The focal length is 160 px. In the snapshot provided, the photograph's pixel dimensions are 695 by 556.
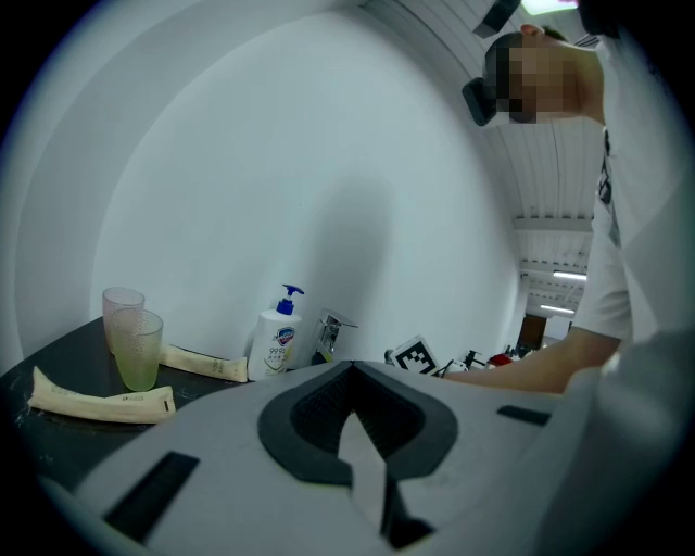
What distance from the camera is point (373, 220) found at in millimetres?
452

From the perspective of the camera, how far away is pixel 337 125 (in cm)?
36.4

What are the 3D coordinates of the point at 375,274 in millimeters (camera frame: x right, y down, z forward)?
(79, -12, 474)

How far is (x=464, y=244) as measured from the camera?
0.748 metres

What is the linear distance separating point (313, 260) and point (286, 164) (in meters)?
0.236

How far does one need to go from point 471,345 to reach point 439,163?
120.5 cm

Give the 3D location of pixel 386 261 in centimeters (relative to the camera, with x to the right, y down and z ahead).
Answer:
(11.5, -5.2, 48.8)

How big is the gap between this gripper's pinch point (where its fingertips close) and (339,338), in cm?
35.0

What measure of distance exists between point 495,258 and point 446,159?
3.179ft

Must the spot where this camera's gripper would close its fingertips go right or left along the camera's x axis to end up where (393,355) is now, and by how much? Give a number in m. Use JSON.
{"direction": "right", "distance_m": 0.067}

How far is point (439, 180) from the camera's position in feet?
1.986

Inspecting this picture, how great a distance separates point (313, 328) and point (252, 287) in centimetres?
17.7

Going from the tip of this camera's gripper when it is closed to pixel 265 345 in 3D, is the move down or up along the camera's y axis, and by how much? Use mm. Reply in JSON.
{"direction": "down", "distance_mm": 70}

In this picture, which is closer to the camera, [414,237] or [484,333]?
[414,237]

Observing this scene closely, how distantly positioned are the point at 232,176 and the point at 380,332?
0.575m

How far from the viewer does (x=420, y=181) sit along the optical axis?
543 millimetres

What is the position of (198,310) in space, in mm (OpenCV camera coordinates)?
(-309, 66, 266)

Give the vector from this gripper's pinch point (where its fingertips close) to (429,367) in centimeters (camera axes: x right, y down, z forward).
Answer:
(12.5, 9.3, 12.3)

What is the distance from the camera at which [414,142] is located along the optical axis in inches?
20.47

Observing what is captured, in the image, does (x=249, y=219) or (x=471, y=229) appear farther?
(x=471, y=229)

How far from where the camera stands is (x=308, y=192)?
35.7 cm

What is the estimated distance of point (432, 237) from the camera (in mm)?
596

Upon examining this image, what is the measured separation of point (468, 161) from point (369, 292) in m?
1.108

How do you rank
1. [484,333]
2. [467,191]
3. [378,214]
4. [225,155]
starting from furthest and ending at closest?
1. [484,333]
2. [467,191]
3. [378,214]
4. [225,155]

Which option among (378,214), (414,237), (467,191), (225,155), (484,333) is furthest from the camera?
(484,333)

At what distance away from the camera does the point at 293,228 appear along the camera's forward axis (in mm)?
352

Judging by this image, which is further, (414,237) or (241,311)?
(414,237)
